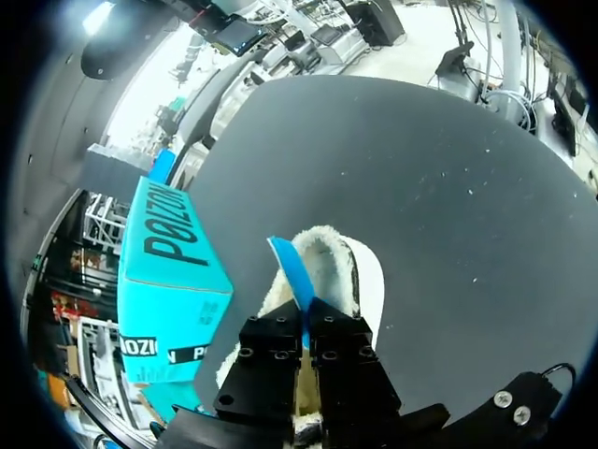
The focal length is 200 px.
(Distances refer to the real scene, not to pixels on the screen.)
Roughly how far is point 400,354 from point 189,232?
355 millimetres

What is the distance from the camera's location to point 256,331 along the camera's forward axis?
0.08m

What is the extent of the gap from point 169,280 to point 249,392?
193mm

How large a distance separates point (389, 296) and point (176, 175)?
49.38 inches

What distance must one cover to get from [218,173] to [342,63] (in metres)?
1.69

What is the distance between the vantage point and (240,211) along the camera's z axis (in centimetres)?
29.5

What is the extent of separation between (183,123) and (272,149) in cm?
156.4

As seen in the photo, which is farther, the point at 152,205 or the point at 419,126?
the point at 152,205

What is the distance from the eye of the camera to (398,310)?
13.8 centimetres

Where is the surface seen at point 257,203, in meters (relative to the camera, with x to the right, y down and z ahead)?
(-0.069, -0.039, 0.274)

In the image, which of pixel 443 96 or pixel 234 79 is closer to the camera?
pixel 443 96

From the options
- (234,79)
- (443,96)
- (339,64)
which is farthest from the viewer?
(339,64)

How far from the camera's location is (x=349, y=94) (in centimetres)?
22.9

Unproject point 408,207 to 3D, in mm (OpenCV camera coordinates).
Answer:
(90, -20, 154)

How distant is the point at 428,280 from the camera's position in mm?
131

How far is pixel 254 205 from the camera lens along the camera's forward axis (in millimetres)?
277

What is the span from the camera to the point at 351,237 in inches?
7.08

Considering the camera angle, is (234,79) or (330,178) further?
(234,79)

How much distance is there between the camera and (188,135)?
872 millimetres

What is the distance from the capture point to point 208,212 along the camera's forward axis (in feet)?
1.19

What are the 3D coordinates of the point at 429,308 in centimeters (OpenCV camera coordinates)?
(9.7, 6.0, 12.4)

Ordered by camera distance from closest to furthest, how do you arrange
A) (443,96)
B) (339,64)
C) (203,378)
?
(443,96), (203,378), (339,64)

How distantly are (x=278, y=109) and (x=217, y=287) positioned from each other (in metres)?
0.32
